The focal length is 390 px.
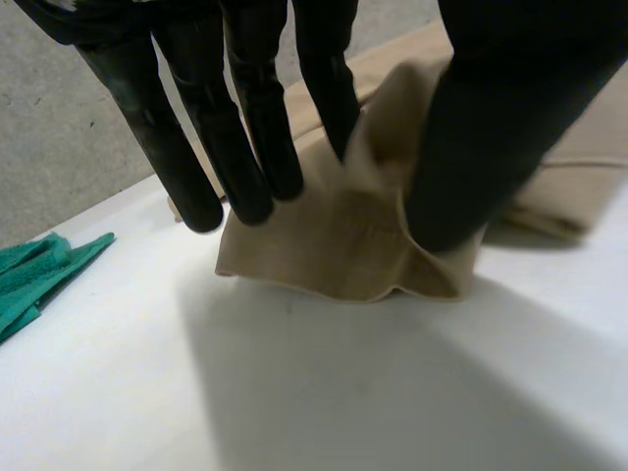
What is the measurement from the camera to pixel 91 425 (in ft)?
0.454

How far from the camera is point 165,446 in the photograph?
11.9 cm

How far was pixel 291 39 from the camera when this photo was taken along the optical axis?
626 millimetres

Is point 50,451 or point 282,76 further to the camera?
point 282,76

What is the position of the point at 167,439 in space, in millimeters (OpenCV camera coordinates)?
(-47, 64, 121)

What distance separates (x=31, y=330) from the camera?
0.226 metres

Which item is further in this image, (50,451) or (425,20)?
(425,20)

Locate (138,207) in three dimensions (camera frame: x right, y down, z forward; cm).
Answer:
(-17.5, -3.1, 38.0)

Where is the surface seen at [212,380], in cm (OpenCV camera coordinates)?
(-3.7, 5.2, 14.0)

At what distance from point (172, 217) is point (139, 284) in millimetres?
102

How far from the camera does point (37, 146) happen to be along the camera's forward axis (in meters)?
0.524

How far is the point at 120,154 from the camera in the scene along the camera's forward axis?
569mm

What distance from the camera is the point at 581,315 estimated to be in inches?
4.74

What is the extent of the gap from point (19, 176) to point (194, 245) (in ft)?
1.455

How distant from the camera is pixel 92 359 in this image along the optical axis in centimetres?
17.4

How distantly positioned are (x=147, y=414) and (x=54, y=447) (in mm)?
37

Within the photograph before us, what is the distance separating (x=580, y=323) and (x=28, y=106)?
63.8 centimetres

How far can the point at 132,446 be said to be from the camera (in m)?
0.123

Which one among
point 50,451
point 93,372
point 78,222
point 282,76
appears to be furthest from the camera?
point 282,76

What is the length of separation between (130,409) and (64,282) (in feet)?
0.596

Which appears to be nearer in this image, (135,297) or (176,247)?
(135,297)

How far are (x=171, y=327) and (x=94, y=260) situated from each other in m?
0.159

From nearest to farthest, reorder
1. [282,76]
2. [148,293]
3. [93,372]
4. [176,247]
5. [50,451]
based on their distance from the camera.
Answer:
[50,451]
[93,372]
[148,293]
[176,247]
[282,76]
